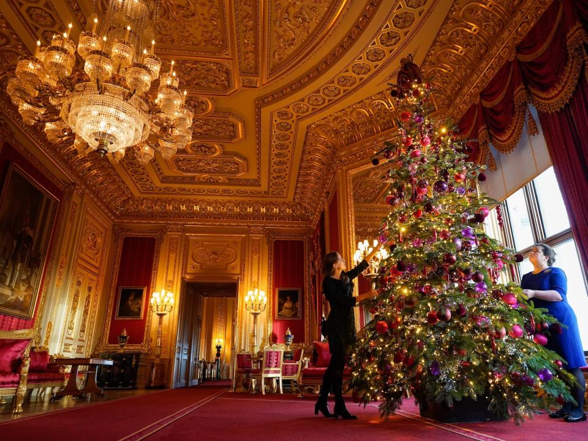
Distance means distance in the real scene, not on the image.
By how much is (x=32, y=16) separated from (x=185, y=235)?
20.7 feet

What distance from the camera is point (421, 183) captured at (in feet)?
10.1

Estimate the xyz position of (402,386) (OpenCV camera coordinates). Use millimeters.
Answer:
(817, 1257, 2848)

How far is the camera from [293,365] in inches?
307

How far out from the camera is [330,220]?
27.3 feet

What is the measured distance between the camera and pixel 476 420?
265 cm

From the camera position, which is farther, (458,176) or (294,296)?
(294,296)

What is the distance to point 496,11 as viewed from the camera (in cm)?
450

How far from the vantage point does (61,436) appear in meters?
2.36

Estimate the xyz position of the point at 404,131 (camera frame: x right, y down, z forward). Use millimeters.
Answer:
(1043, -835, 3553)

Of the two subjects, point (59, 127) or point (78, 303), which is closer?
point (59, 127)

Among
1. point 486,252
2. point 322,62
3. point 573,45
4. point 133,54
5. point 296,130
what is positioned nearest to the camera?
point 486,252

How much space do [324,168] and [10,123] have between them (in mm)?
5809

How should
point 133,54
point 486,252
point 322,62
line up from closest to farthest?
point 486,252
point 133,54
point 322,62

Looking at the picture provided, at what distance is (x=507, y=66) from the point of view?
4.57 metres

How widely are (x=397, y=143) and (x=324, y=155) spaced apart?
4467 mm

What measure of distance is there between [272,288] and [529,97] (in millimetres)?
7466

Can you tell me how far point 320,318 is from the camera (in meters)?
8.77

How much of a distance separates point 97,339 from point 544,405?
9.47 metres

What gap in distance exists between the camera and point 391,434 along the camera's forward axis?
2303 millimetres

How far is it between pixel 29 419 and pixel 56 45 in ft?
12.0

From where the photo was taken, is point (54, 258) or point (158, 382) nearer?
point (54, 258)

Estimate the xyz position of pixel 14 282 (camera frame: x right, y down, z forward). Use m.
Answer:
(-4.65, 1.02, 6.27)
